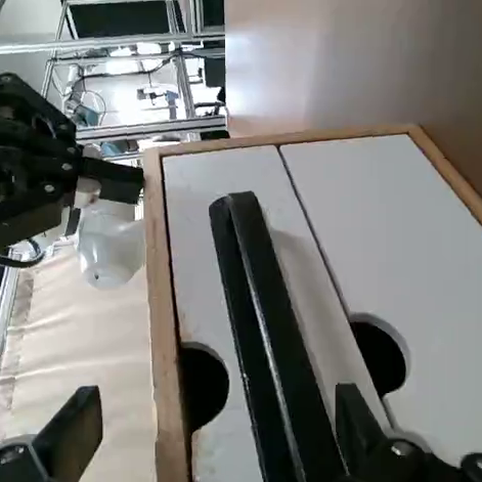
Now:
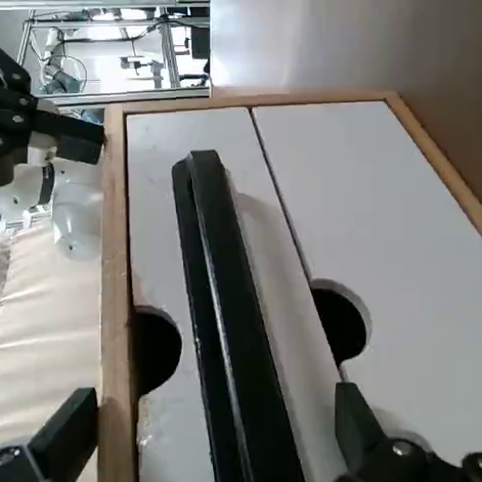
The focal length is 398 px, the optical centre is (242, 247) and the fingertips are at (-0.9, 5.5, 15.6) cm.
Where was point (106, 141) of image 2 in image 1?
[145, 183]
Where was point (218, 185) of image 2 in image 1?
[258, 226]
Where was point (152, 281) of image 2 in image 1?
[198, 318]
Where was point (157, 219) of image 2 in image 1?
[197, 257]
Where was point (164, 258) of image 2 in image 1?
[206, 295]
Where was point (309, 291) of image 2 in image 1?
[347, 323]
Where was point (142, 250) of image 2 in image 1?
[185, 287]
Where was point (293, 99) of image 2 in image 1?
[318, 135]
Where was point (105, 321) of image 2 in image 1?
[155, 357]
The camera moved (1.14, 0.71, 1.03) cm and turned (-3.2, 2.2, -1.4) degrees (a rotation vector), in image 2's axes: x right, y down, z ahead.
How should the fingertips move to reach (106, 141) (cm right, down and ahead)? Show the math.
Match in image 1: (145, 183)
Lens distortion: small
With the camera's turn undone = (145, 183) rotated by (3.2, -2.2, 1.4) degrees = (129, 157)
Disparity in x = 129 − 106 = 23 px
Pixels from centre = 129 − 242 = -113 px
Depth = (focal length × move right − pixels from centre × move ahead) ÷ disparity = (398 × 1.14 − (-113) × 1.03) ÷ 23 = (453.72 − (-116.39)) ÷ 23 = 570.11 ÷ 23 = 24.8 cm
Right of the camera = (x − centre x) × depth ÷ focal length = (106 − 242) × 24.8 ÷ 398 = -8.5 cm
Down from the camera = (y − centre y) × depth ÷ focal length = (141 − 247) × 24.8 ÷ 398 = -6.6 cm
From the fingertips = (right, down, depth) − fingertips = (-8.5, -6.6, 24.8) − (-0.9, 5.5, 15.6) = (-7.6, -12.1, 9.2) cm
Between the fingers? no
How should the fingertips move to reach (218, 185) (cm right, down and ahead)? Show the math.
Match in image 1: (258, 226)
Lens distortion: small
With the camera's turn undone = (258, 226) rotated by (3.2, -2.2, 1.4) degrees = (244, 204)
Disparity in x = 244 − 218 = 26 px
Pixels from centre = 244 − 242 = 2 px
Depth = (focal length × move right − pixels from centre × move ahead) ÷ disparity = (398 × 1.14 − 2 × 1.03) ÷ 26 = (453.72 − 2.06) ÷ 26 = 451.66 ÷ 26 = 17.4 cm
Right of the camera = (x − centre x) × depth ÷ focal length = (218 − 242) × 17.4 ÷ 398 = -1.0 cm
Down from the camera = (y − centre y) × depth ÷ focal length = (185 − 247) × 17.4 ÷ 398 = -2.7 cm
From the fingertips = (right, down, depth) − fingertips = (-1.0, -2.7, 17.4) − (-0.9, 5.5, 15.6) = (-0.1, -8.2, 1.8) cm
Between the fingers? no
